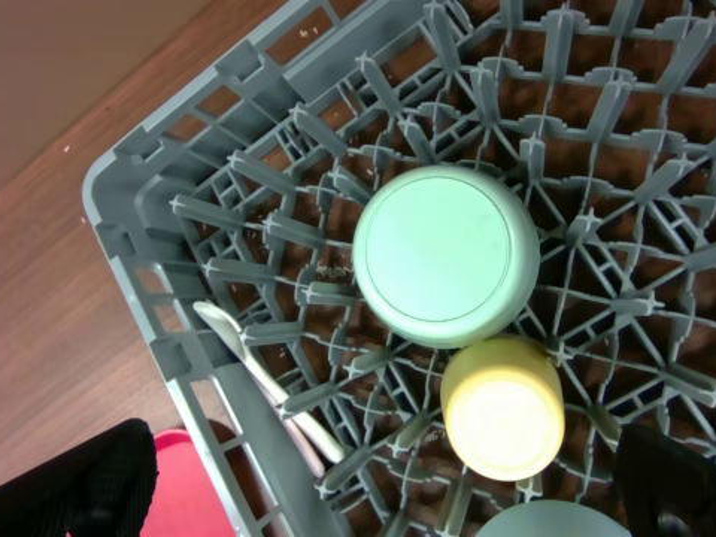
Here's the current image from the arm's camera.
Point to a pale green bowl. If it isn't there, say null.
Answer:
x=445, y=257
